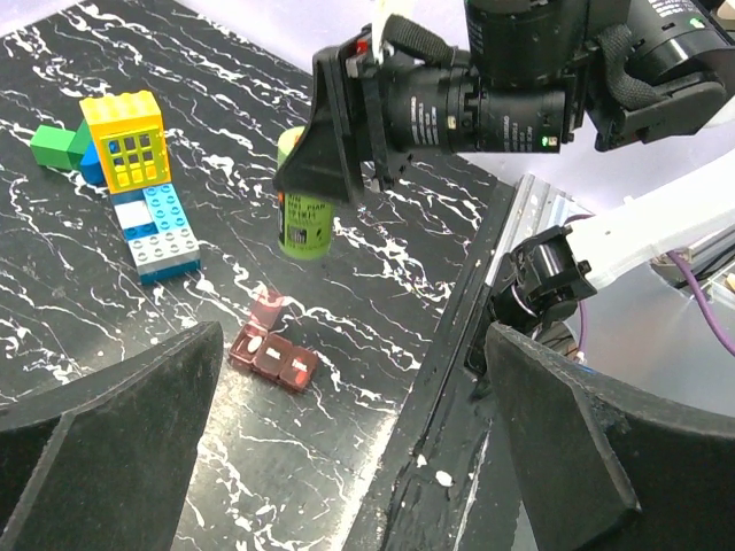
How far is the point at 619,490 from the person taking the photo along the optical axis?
0.249 ft

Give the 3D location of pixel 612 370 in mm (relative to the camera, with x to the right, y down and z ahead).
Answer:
(337, 121, 592)

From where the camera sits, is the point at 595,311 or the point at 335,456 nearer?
the point at 335,456

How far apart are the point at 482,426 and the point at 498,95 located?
37.1 cm

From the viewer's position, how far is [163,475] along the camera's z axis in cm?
10.4

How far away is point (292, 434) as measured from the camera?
1.448 ft

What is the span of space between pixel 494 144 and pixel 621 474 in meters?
0.232

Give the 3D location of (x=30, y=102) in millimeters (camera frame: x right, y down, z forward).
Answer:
(-417, -224, 564)

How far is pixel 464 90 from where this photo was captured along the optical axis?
263 mm

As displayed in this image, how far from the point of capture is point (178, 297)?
48.3cm

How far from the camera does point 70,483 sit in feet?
0.232

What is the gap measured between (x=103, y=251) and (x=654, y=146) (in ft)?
2.443

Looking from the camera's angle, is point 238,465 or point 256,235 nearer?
point 238,465

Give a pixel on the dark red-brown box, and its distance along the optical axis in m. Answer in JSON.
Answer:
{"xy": [272, 352], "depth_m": 0.454}

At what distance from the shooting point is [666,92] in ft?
0.760

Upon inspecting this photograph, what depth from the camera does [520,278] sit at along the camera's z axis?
0.500m

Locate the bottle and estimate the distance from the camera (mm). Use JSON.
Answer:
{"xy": [304, 219], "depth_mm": 375}

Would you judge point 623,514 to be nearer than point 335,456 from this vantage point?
Yes

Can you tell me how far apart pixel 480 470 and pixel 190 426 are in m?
0.424
